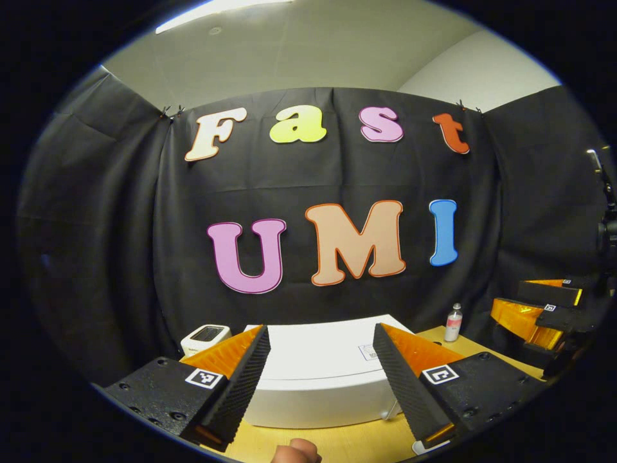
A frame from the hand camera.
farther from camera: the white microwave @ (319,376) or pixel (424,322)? pixel (424,322)
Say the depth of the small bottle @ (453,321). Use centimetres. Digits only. 51.4
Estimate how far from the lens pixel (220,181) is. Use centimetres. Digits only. 69.5
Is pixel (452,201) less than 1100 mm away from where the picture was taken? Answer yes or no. Yes.
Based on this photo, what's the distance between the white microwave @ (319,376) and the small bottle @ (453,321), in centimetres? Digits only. 55.9
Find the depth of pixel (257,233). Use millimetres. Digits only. 683
